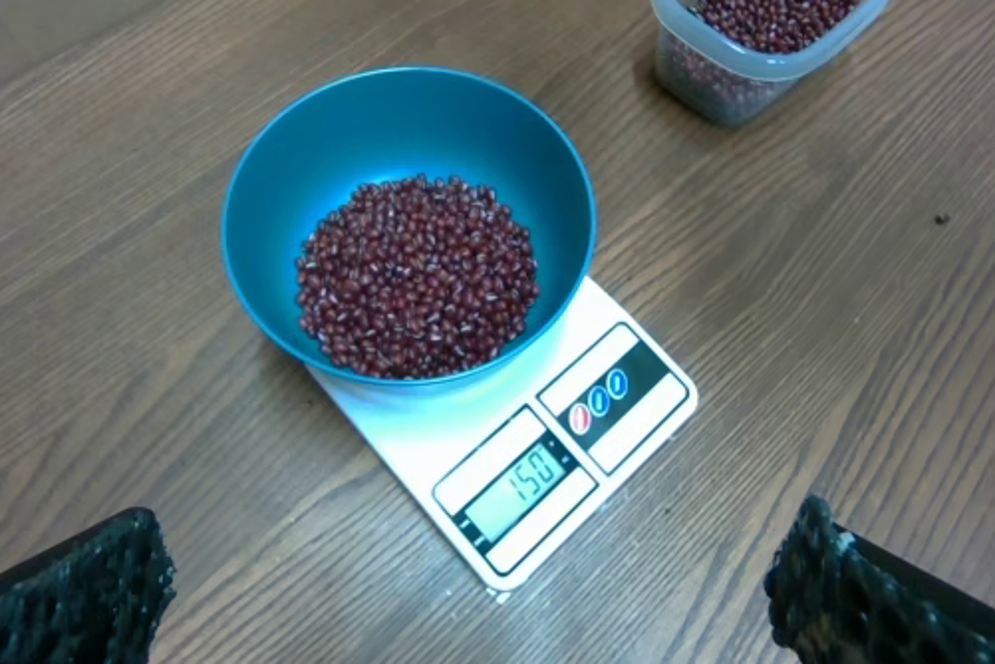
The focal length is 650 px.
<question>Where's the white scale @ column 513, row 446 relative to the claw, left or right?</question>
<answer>Right!</answer>
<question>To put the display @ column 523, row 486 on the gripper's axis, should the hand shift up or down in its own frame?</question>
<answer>You'd move down.</answer>
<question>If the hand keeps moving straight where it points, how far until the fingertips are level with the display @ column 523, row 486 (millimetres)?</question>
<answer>Around 183 mm forward.</answer>
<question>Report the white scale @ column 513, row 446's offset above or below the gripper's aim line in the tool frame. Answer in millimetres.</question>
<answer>It's 132 mm down in the gripper's frame.</answer>
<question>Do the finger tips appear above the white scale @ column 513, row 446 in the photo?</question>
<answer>No.</answer>
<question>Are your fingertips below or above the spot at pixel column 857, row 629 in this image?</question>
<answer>The fingertips appear above the spot at pixel column 857, row 629 in the image.</answer>
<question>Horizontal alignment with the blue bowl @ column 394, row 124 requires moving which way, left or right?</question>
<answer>Pretty sure it's left.</answer>
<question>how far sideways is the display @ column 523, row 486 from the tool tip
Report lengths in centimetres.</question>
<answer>Just about 2.0 cm to the right.</answer>
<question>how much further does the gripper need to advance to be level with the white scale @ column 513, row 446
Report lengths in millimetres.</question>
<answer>Still 197 mm.</answer>
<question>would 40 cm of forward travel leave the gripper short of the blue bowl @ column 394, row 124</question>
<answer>no</answer>
